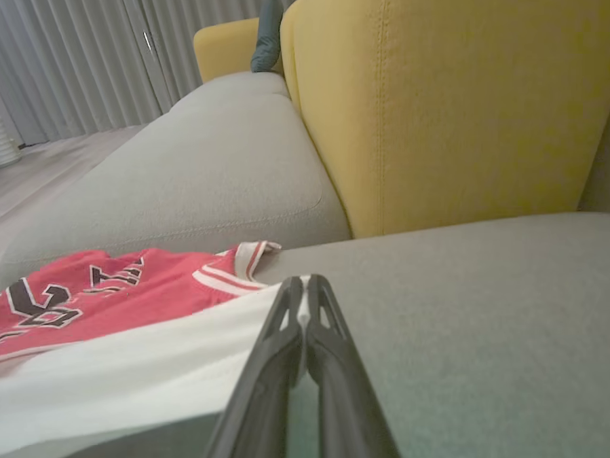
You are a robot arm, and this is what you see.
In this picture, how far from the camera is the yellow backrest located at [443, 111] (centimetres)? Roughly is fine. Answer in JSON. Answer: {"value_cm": 37}
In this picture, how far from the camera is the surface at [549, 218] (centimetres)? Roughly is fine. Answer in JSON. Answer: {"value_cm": 35}
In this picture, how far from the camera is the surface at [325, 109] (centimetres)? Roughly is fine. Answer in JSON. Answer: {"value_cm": 65}
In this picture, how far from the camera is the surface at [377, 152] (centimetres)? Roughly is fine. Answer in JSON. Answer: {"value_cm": 42}
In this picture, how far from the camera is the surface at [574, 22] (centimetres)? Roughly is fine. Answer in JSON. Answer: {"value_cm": 34}
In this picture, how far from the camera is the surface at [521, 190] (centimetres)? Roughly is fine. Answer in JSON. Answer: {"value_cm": 42}
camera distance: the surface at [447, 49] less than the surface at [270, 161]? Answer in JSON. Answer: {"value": true}
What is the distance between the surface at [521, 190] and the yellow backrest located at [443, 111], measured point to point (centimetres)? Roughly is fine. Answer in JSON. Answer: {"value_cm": 15}
